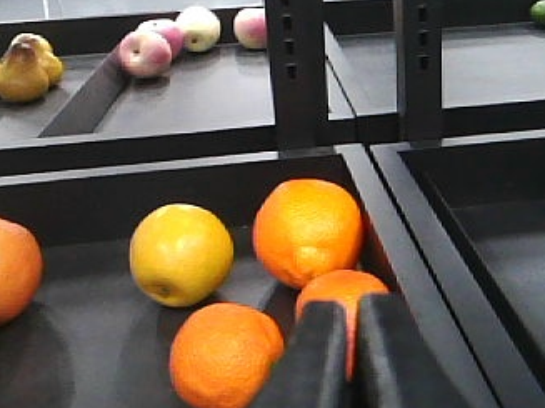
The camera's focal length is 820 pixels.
Would you say the oranges near (224, 357) lies more than 0.27 m from where the camera is? yep
Length of the straight line joining point (539, 388) and the oranges near (224, 357) (m)? 0.196
Need to know the nearer one: point (370, 64) or point (55, 365). point (55, 365)
Of point (539, 388) and point (247, 189), is the latter farther from the camera? yep
At what distance from the camera does point (397, 378) appear (m)? 0.091
